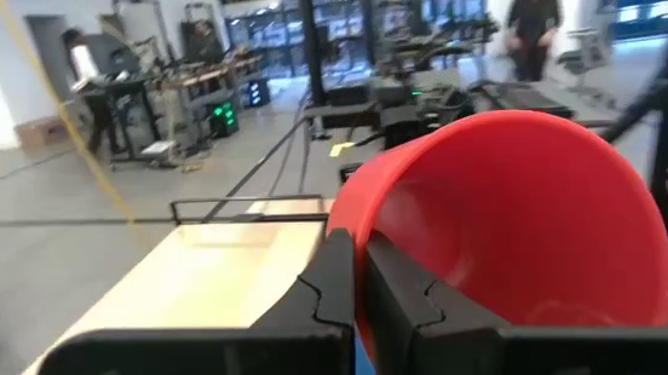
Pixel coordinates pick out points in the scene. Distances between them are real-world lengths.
The vector from point (603,26) to point (132,315) has a length of 598 centimetres.
The camera is separated from point (132,315) by 35 centimetres.
In the comparison between point (276,151) and point (253,82), the closer to the camera is point (276,151).
Going straight from point (10,79) to point (253,82) covers 314 centimetres.
Measured point to point, point (67,241) and point (292,247) are 307 centimetres apart.
From the camera's viewpoint, the farther of point (67,241) and point (292,247) is point (67,241).
